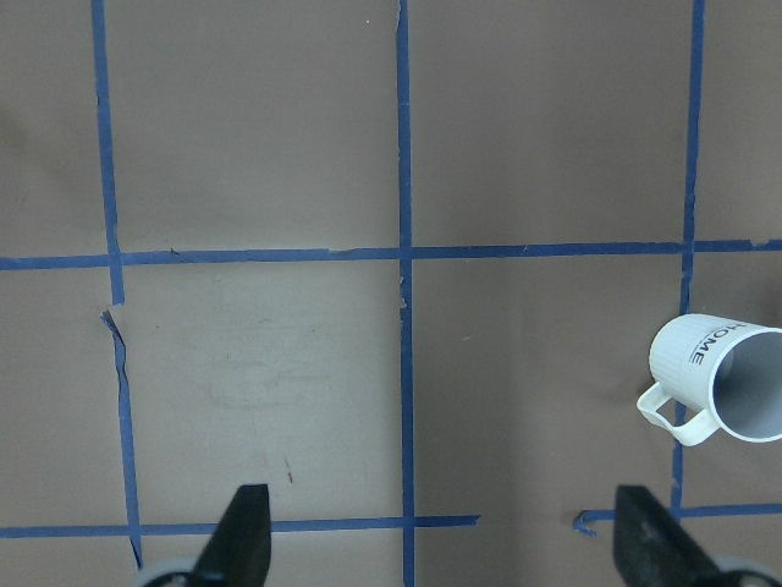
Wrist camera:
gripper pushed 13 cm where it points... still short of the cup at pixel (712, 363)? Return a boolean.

true

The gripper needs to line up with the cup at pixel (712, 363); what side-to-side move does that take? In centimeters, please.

right: 20.9 cm

